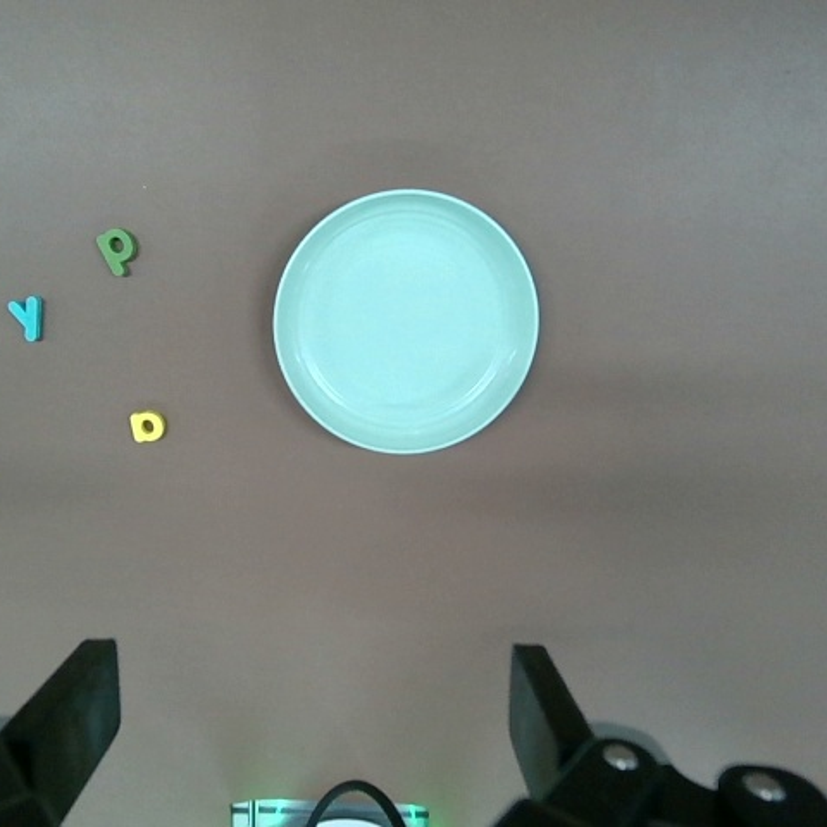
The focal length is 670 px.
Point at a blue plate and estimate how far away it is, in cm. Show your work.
Pixel: (407, 319)
Opposite edges: (274, 321), (538, 321)
Span in pixels = 538 − 274 = 264 px
True span ≈ 19.7 cm
Depth = focal length × true span / span in pixels = 670 × 19.7 / 264 = 50.0 cm
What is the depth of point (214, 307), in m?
0.518
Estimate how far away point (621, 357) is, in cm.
53.2
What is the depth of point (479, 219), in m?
0.477
